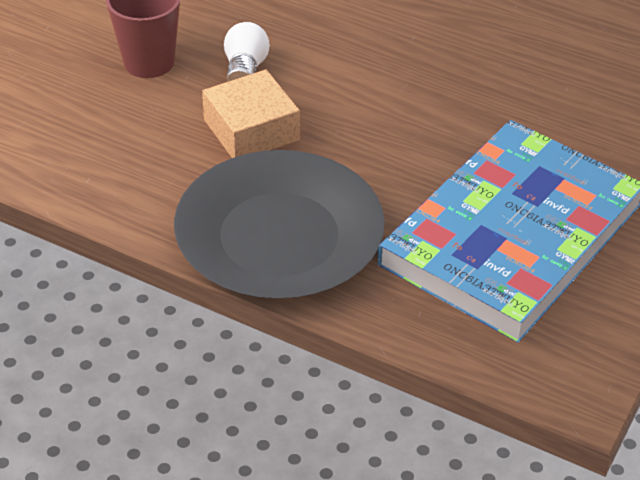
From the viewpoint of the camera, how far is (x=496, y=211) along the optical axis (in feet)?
3.98

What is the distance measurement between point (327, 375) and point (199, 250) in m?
0.90

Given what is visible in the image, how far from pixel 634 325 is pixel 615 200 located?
4.83 inches

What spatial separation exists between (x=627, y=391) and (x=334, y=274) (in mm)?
251

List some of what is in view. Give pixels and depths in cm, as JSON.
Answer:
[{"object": "bulb", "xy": [245, 49], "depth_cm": 134.5}, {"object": "plate", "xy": [279, 223], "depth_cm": 122.7}]

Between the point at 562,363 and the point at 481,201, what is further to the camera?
the point at 481,201

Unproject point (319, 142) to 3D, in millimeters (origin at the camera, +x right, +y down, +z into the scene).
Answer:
(0, -89, 1307)

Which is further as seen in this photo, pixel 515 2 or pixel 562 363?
pixel 515 2

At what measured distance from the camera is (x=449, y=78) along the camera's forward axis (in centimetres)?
137.5

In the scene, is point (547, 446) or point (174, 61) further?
point (174, 61)

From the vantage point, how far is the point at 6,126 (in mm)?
1318

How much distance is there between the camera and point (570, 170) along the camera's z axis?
1.25 metres

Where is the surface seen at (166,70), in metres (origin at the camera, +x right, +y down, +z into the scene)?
(-0.147, -0.162, 1.372)

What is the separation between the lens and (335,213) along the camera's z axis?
1235 millimetres

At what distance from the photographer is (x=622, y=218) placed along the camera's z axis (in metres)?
1.23

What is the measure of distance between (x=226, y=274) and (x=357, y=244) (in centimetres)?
11.4

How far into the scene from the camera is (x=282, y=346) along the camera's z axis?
209.5cm

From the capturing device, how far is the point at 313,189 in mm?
1252
